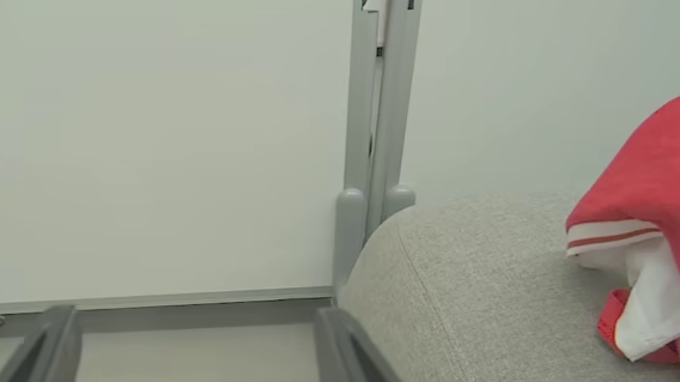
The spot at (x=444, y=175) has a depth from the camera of eighty-eight centimetres.
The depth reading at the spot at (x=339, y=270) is eighty-eight centimetres.
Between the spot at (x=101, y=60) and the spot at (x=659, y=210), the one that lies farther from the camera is the spot at (x=101, y=60).
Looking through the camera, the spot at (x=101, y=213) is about seventy-nine centimetres away.
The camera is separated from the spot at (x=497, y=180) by eighty-nine centimetres.
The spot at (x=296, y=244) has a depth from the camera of eighty-seven centimetres.
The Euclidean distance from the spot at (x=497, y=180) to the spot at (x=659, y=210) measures fifty-eight centimetres.
